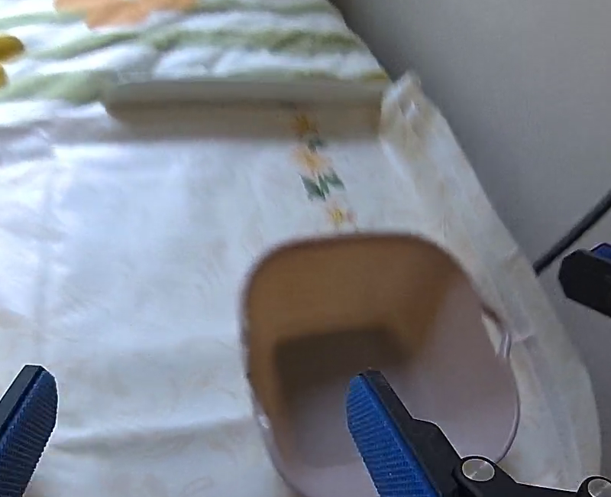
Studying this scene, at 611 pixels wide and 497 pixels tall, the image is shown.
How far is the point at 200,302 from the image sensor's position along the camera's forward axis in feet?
0.91

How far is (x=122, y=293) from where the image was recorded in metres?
0.26

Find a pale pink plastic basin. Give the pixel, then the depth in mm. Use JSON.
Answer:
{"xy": [395, 319], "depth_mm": 294}

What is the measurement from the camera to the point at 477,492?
7.3cm

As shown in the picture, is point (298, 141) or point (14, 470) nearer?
point (14, 470)

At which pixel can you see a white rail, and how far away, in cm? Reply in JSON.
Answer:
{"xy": [242, 92], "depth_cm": 37.2}

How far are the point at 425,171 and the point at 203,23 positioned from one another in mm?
619

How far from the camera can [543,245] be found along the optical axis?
2.221ft

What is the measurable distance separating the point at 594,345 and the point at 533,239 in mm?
197

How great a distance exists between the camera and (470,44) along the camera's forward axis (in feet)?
2.50

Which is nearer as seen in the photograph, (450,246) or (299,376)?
(299,376)

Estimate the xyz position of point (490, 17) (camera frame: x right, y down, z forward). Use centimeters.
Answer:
(34.1, -39.1, 70.2)

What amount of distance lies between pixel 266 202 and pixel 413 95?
157mm

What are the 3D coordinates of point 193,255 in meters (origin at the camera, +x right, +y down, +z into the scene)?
(-0.071, 0.004, 0.293)

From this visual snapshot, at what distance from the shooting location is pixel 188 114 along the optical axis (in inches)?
14.25

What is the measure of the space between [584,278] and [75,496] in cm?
24.4

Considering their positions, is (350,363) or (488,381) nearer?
(488,381)

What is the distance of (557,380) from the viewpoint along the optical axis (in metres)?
0.28

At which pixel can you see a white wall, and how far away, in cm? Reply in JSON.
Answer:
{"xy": [546, 12], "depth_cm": 59.2}

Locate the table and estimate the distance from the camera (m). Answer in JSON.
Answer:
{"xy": [126, 258], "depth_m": 0.277}

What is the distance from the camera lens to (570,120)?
0.60 m
